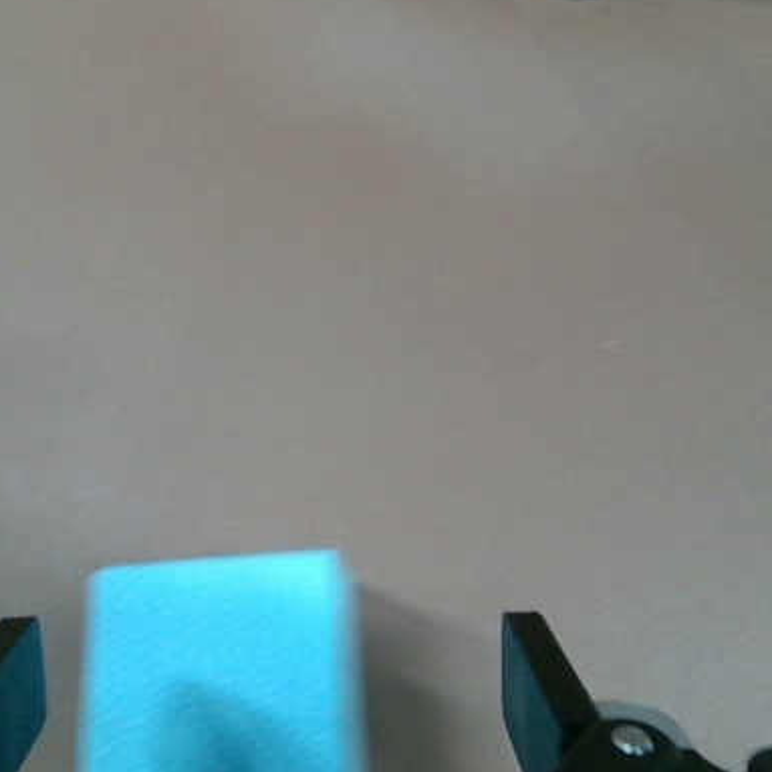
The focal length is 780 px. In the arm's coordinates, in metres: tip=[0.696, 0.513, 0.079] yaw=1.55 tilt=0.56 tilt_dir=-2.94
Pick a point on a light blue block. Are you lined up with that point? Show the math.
Light blue block: at (224, 708)
Where the gripper would land: (288, 633)
Gap right in the image ~ -0.014 m
Gap up in the image ~ -0.015 m
Image right, in the arm's axes = (cos(yaw), sin(yaw)) = (cos(1.55), sin(1.55)) = (0.021, 1.000)
Image up, in the arm's axes = (-sin(yaw), cos(yaw)) = (-1.000, 0.021)
Move = gap right * image right + gap up * image up = -0.014 * (0.021, 1.000) + (-0.015) * (-1.000, 0.021) = (0.015, -0.014) m
Target = tip + move = (0.696, 0.513) + (0.015, -0.014) = (0.711, 0.499) m
Distance to move = sqrt(0.015**2 + (-0.014)**2) = 0.021 m
Lined up (within 0.02 m)? 0.021 >= 0.02, so no
